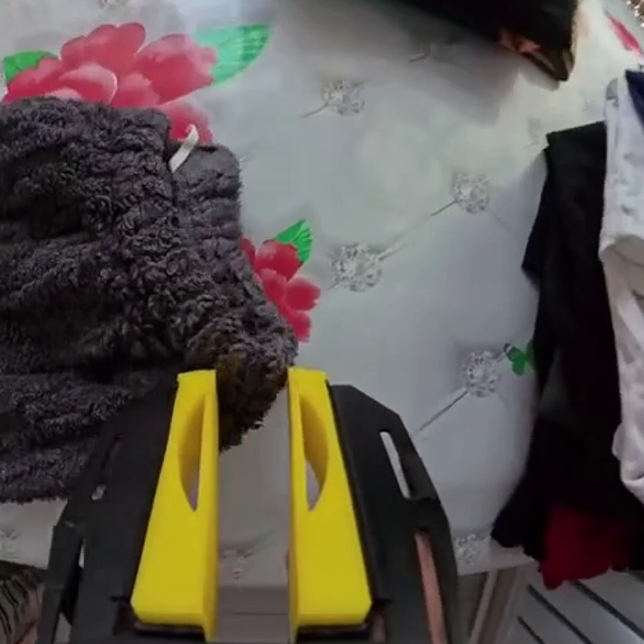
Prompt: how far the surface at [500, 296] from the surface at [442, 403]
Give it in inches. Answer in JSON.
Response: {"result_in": 3.9}

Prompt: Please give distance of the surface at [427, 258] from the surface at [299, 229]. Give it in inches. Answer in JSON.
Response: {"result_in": 3.9}

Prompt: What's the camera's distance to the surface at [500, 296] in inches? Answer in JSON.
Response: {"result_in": 12.1}

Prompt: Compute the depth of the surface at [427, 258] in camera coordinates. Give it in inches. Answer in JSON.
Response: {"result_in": 11.7}

